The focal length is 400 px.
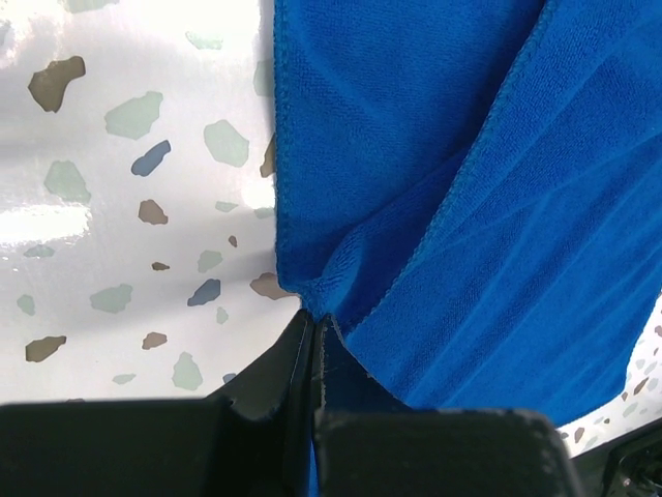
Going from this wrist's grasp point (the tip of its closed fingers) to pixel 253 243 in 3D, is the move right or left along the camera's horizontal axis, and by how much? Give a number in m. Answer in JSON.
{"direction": "left", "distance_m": 0.027}

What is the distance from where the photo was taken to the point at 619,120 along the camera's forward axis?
20.2 cm

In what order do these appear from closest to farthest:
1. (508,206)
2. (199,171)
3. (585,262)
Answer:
(199,171) < (508,206) < (585,262)

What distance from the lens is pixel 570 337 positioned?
27.6 centimetres

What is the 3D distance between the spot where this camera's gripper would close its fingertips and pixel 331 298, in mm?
17

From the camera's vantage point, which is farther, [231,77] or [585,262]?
[585,262]

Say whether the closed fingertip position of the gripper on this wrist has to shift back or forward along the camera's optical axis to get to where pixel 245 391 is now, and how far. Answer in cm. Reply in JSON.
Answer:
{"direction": "back", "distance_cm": 7.2}

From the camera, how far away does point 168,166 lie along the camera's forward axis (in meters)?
0.144

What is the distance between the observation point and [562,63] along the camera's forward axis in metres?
0.175

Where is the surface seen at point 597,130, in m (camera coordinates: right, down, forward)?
(0.130, -0.061, 0.200)

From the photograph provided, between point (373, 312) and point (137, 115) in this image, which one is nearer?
point (137, 115)

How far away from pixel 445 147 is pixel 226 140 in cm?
9.5

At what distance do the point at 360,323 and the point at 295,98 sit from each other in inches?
4.26

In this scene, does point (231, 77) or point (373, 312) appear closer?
point (231, 77)

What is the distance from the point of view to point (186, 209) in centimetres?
15.2

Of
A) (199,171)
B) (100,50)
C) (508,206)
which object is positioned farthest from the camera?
(508,206)

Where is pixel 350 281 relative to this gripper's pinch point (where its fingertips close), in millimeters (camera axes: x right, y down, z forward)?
(14, -12, 29)

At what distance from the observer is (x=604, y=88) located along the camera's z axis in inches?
7.68

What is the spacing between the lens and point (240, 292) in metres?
0.175

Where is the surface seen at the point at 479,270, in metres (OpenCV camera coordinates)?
(0.076, 0.010, 0.216)

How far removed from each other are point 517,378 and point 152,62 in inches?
10.85

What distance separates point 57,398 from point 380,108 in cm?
17.5

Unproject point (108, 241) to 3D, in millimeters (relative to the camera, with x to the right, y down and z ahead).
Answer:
(-84, -4, 146)

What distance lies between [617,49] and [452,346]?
6.70 inches

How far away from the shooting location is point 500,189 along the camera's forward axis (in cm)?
19.4

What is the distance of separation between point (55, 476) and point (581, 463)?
1.531ft

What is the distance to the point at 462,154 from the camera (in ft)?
0.596
